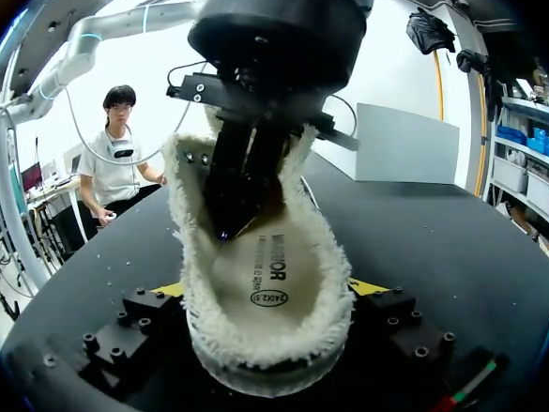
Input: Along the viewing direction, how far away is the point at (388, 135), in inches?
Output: I'd say 11.7 in.
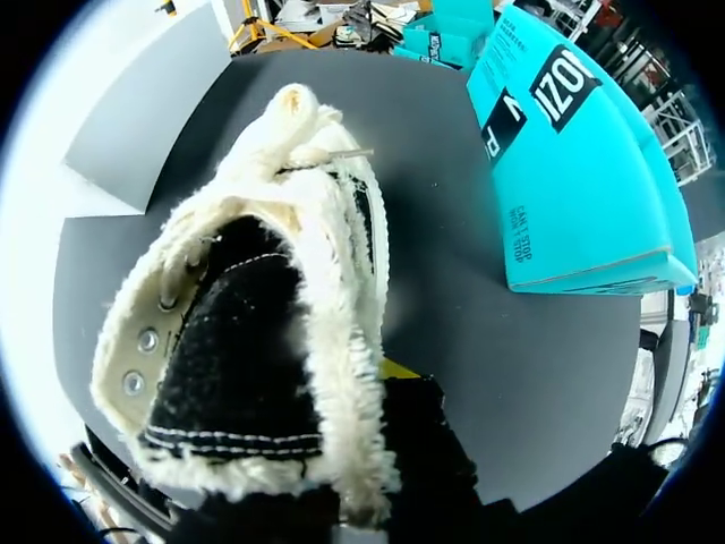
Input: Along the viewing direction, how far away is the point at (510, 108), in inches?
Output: I'd say 6.0 in.
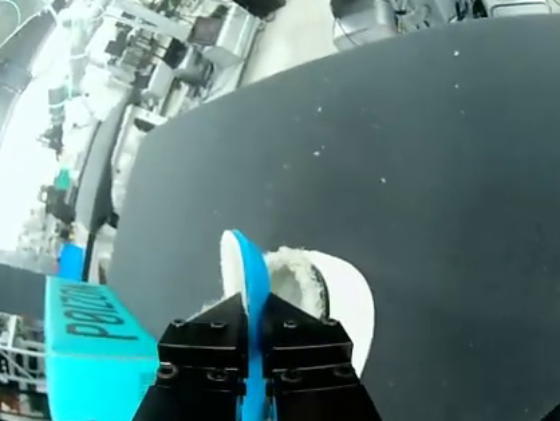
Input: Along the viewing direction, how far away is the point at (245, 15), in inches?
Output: I'd say 68.0 in.
